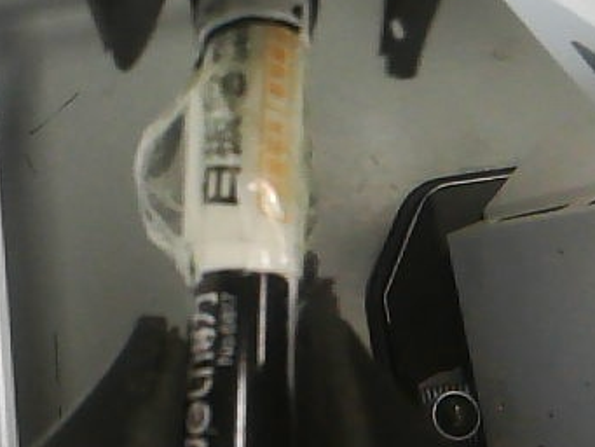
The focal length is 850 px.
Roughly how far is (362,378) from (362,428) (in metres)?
0.012

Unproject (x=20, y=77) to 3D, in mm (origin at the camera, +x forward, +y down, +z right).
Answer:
(1182, -206, -392)

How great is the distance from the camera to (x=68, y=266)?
3.706 ft

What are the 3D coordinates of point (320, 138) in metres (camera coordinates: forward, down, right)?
(1.158, -0.115, 0.031)

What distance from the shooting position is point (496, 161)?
1.148 meters

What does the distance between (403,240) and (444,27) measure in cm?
34.2

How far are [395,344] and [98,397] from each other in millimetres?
922

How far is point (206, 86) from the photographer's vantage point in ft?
0.413

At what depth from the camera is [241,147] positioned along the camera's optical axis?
0.394ft

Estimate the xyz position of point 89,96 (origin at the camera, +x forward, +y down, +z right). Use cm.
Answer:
(117.5, -17.7, -29.0)

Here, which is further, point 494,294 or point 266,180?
point 494,294

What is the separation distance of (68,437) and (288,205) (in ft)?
0.151

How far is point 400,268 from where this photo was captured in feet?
3.315

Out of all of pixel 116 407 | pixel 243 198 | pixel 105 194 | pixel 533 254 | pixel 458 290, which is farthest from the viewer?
pixel 105 194

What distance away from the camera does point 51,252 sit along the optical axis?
3.719ft

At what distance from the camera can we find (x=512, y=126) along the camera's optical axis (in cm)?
115.8

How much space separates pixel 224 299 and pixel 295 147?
0.026m

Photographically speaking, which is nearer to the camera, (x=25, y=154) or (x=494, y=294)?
(x=494, y=294)

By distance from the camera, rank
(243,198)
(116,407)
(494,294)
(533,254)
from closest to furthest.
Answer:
1. (116,407)
2. (243,198)
3. (533,254)
4. (494,294)

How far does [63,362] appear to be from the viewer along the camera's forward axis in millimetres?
1108

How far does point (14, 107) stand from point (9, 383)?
0.800m

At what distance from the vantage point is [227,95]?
0.406ft

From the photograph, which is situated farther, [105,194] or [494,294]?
[105,194]
